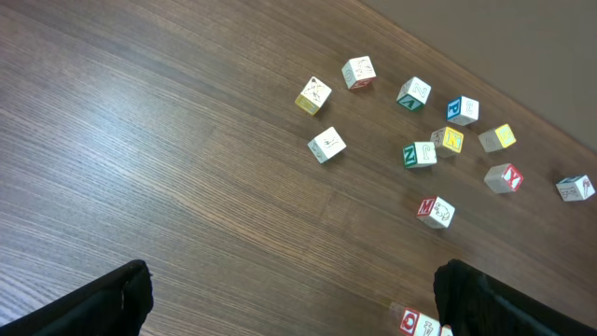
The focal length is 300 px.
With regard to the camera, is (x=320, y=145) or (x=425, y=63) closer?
(x=320, y=145)

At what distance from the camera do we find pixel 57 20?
336mm

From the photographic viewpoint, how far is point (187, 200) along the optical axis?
0.334 metres

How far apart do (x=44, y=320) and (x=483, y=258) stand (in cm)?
48.5

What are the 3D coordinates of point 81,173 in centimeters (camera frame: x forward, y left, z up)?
(31.2, 22.6, -0.5)

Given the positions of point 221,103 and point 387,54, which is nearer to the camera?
point 221,103

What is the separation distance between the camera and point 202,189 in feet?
1.118

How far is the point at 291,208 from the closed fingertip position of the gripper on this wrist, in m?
0.269

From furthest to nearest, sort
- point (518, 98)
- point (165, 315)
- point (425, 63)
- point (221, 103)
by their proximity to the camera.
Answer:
point (518, 98)
point (425, 63)
point (221, 103)
point (165, 315)

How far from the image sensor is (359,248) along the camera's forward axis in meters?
0.376

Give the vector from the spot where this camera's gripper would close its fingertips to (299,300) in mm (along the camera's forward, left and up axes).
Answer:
(250, -2, -116)

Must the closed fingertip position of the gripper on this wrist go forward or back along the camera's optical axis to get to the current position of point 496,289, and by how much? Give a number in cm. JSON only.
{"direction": "back", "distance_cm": 2.3}

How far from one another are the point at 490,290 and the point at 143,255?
323 mm

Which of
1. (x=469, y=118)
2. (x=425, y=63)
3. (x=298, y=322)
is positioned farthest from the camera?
(x=425, y=63)

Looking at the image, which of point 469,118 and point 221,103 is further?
point 469,118

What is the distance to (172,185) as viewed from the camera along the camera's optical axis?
333 millimetres

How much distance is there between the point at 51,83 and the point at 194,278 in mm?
259

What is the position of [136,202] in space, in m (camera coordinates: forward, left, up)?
(0.320, 0.173, -0.035)

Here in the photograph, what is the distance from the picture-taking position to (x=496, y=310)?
0.234 ft

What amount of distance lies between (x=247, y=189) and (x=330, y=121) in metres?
0.141

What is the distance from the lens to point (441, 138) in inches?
16.10

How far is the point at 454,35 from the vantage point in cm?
44.3

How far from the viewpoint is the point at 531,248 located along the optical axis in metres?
0.446

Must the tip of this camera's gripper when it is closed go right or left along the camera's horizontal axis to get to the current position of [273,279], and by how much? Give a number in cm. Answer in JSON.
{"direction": "left", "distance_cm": 2.7}

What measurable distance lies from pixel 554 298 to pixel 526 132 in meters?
0.254

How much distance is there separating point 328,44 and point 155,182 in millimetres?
290

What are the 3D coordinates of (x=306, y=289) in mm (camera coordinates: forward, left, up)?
(349, -9, -140)
